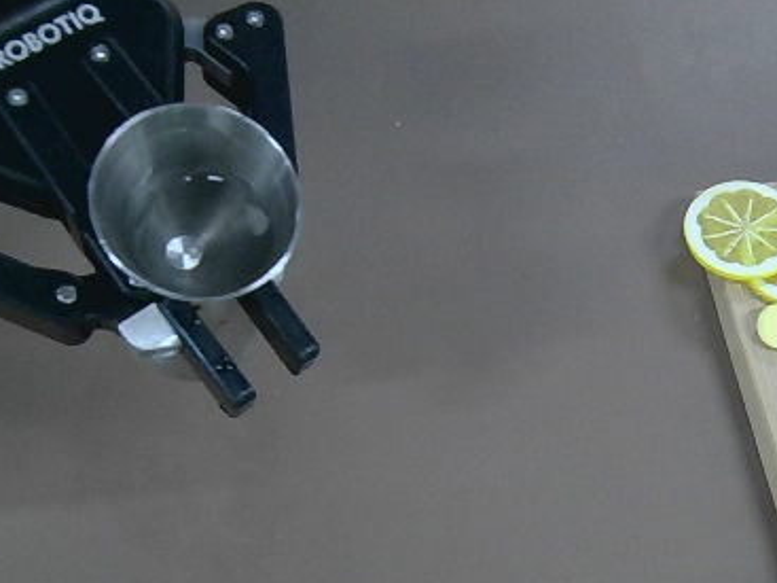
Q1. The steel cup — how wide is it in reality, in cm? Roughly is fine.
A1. 5 cm

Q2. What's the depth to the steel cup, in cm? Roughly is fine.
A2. 26 cm

